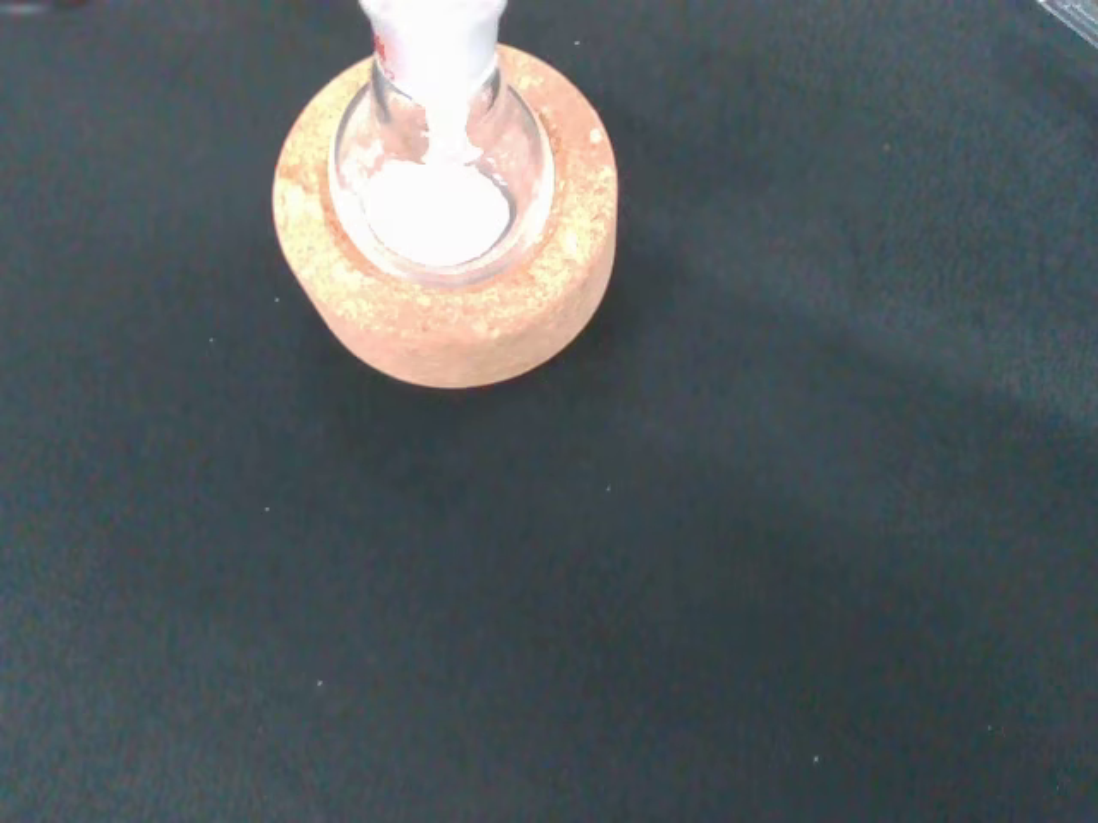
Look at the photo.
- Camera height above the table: 24.3 centimeters
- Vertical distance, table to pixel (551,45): 0.0 centimeters
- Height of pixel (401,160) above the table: 4.9 centimeters
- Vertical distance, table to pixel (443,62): 7.9 centimeters
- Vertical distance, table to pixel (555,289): 2.7 centimeters
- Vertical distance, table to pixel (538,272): 2.7 centimeters
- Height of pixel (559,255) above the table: 2.7 centimeters
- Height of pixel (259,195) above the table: 0.0 centimeters
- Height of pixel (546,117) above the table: 2.9 centimeters
